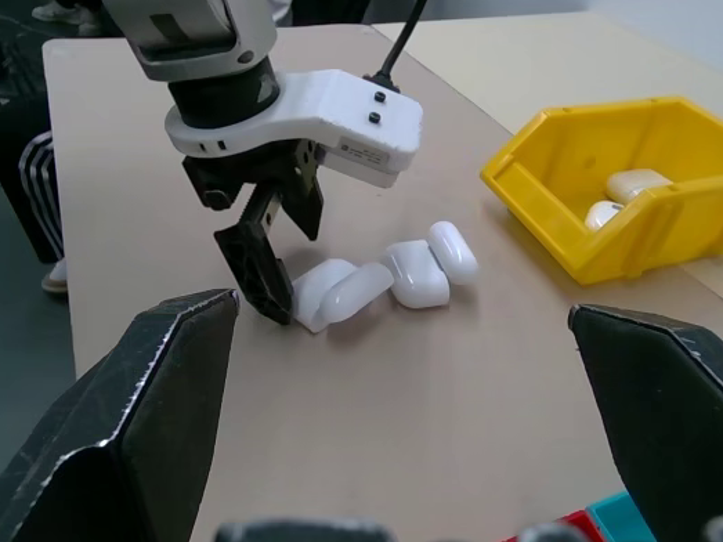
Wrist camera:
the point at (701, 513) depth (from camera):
2.6 inches
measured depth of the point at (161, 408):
2.5 inches
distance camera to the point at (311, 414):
10.2 inches
